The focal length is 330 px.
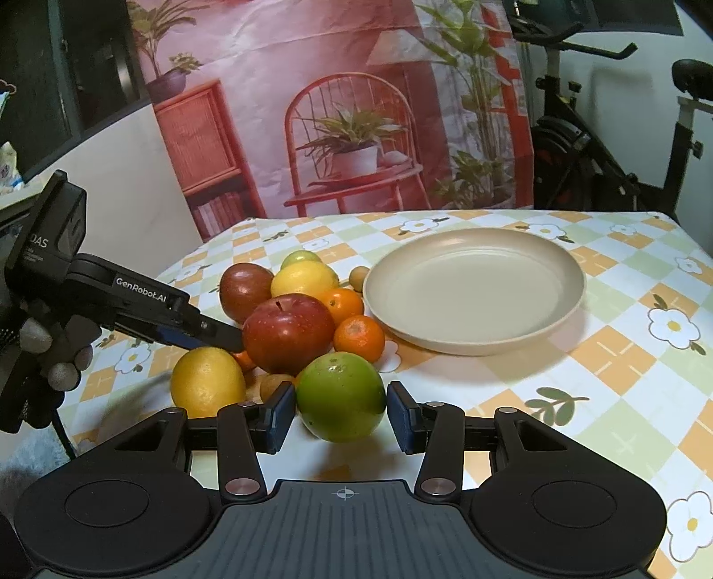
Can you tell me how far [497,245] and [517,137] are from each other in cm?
102.1

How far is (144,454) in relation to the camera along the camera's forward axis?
0.06m

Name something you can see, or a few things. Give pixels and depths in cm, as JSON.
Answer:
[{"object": "plate", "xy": [474, 290], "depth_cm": 28.5}, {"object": "checked bench", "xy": [624, 356], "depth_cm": 17.3}, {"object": "green orange", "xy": [341, 394], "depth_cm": 13.1}]

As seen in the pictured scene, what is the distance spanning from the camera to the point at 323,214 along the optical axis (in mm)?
1011

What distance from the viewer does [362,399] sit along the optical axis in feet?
0.43

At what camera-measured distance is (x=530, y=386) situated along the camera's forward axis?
187 millimetres

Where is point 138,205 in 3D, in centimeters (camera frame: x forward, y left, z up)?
(109.8, 80.7, 41.9)

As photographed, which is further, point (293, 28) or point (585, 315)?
point (293, 28)

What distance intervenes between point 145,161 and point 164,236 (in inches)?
12.53

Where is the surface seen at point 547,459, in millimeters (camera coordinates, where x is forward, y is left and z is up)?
(59, -46, -33)

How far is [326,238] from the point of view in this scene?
500 mm

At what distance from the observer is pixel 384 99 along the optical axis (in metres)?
0.87

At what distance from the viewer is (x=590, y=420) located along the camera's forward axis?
0.15 m

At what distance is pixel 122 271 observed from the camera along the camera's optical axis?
0.17 meters

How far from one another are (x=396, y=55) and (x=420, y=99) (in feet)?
0.56

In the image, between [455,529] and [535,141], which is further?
[535,141]

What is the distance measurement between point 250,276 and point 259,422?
0.24 m

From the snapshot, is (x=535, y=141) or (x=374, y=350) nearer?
(x=374, y=350)
